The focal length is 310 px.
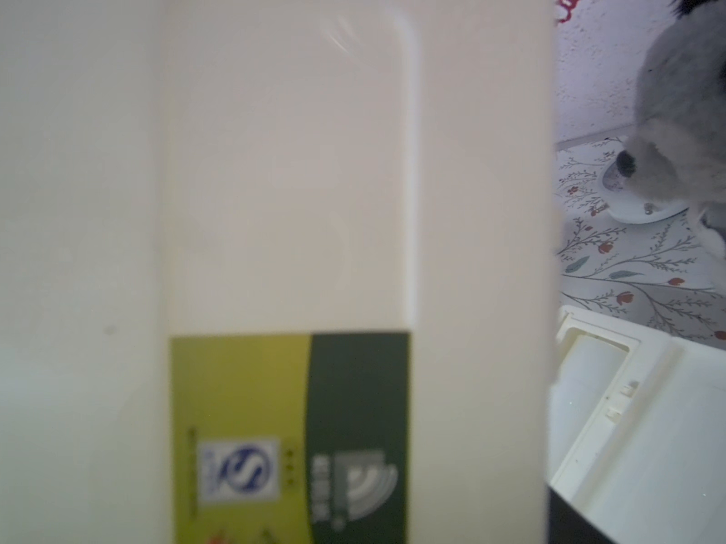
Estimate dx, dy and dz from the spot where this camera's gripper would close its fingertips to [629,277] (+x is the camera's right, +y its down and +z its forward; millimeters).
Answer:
(306, -44, 281)

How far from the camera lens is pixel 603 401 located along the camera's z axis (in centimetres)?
26.1

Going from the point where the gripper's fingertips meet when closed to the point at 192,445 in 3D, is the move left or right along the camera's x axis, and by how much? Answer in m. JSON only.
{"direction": "left", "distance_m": 0.018}

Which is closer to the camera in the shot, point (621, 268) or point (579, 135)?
point (621, 268)

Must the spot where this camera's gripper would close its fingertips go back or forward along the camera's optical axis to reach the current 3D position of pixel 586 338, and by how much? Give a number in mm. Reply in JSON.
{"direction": "forward", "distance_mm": 213}

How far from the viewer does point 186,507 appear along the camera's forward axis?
4.8cm

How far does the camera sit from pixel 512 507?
0.203 feet

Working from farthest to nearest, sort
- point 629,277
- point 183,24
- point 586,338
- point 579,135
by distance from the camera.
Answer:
point 579,135
point 629,277
point 586,338
point 183,24

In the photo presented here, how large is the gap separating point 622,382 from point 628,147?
0.536 feet

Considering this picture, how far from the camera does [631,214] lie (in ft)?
1.273

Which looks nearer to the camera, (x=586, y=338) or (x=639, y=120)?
(x=639, y=120)

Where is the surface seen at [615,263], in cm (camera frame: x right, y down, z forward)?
(29.7, -1.0, 39.7)

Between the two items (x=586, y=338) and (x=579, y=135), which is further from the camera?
(x=579, y=135)

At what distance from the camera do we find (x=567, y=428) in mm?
278

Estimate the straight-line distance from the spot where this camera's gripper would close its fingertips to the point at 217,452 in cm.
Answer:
5.3

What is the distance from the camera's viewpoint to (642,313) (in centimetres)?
34.8

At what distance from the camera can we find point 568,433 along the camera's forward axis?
0.905 ft

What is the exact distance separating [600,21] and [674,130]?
0.321 m

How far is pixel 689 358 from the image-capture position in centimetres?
24.2

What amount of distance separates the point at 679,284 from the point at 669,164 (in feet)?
0.608

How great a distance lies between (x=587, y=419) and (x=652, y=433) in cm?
3.8

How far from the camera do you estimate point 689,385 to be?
0.238m

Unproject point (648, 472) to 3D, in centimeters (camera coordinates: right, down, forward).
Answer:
(19.0, 12.6, 23.0)

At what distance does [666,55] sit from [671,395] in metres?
0.207

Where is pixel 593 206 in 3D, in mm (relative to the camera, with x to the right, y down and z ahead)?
(318, -86, 463)

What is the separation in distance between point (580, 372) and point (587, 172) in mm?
345

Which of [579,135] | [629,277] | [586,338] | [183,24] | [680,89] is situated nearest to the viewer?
[183,24]
